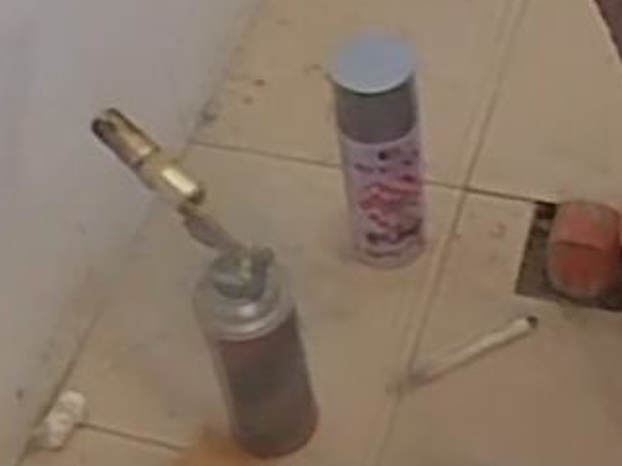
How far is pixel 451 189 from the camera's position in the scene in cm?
106.1

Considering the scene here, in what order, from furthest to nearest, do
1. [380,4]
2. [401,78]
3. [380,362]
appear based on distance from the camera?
[380,4]
[380,362]
[401,78]

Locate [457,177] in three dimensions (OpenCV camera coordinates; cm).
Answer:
(13.1, -4.9, 106.5)

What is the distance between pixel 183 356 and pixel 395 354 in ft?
0.566

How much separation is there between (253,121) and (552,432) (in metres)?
0.431

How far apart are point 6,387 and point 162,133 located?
316 millimetres

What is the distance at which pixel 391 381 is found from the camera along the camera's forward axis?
932 mm

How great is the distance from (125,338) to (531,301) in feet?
1.083

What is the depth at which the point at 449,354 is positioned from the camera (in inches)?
37.15

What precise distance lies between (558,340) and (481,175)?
18.8 centimetres

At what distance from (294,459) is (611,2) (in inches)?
16.14

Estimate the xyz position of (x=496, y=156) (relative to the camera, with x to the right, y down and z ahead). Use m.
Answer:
(0.169, -0.070, 1.083)

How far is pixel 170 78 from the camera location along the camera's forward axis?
1098 millimetres

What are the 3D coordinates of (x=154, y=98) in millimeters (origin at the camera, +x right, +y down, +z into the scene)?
(-142, -123, 1092)

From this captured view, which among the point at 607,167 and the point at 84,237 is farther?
the point at 607,167

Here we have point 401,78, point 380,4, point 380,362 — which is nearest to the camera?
point 401,78

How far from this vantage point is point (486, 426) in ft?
2.966

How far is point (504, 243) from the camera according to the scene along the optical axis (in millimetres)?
1028

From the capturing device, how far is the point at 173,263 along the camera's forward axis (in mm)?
1021

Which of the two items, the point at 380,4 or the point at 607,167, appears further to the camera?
the point at 380,4

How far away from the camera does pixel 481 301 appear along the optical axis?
38.76 inches

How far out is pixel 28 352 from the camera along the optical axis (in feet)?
2.986

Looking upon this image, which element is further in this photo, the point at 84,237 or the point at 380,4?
the point at 380,4
